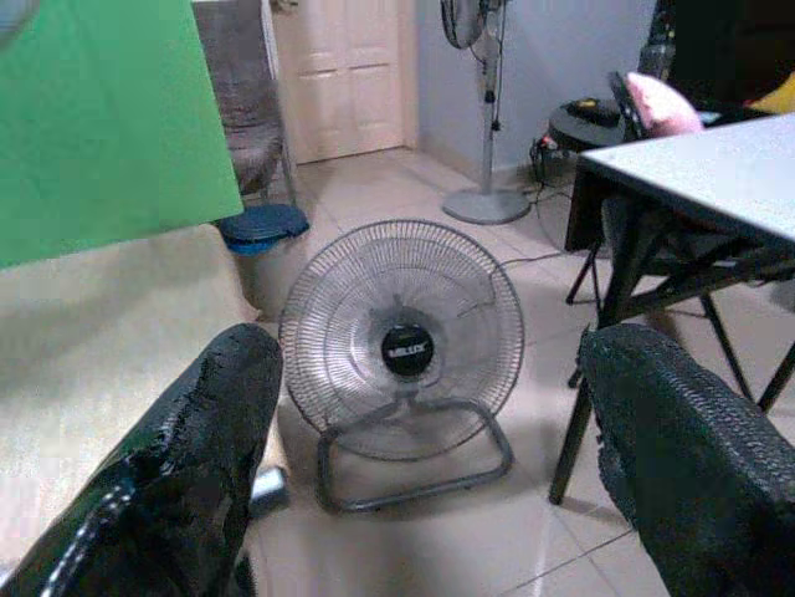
Q: How wide is the floor fan from the gripper's point of view? Answer in cm. Roughly is fine. Reply in plain English.
A: That'd be about 44 centimeters.
Q: Depth of the floor fan from the viewer? Answer in cm. Roughly is fine. Reply in plain English.
A: About 84 centimeters.
